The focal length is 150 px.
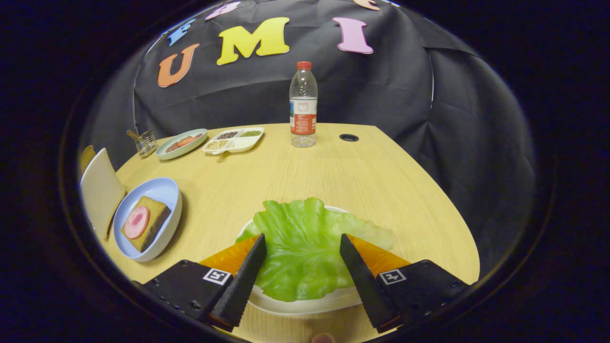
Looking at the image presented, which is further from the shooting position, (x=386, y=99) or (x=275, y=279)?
(x=386, y=99)

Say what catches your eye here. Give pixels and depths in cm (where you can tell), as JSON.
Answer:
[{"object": "pale blue plate", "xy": [164, 191]}, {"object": "water bottle", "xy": [303, 105]}, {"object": "small glass holder", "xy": [145, 141]}, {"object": "large green lettuce leaf", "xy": [302, 245], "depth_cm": 13.6}, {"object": "green dish", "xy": [182, 144]}, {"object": "wooden table", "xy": [333, 176], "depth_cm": 26.3}]

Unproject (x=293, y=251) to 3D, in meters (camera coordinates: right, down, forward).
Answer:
(-0.016, 0.085, 0.129)

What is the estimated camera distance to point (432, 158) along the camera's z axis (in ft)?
1.858

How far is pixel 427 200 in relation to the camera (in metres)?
0.198

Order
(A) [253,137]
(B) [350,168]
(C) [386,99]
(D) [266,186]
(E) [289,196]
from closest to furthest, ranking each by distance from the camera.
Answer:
(E) [289,196]
(D) [266,186]
(B) [350,168]
(A) [253,137]
(C) [386,99]

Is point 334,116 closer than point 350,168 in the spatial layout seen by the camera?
No

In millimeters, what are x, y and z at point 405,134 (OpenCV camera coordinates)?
(500, -241, 656)

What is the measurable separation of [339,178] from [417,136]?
670 millimetres

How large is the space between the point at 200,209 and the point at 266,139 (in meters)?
0.300

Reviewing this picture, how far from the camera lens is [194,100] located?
0.524m

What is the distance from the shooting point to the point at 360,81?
0.534m

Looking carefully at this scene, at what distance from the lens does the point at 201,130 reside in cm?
45.6

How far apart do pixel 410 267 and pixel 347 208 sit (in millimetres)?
133

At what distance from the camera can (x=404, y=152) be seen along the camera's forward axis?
359 millimetres

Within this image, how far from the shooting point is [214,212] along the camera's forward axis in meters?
0.177

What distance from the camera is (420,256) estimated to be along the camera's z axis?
115 millimetres

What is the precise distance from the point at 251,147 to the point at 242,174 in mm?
119
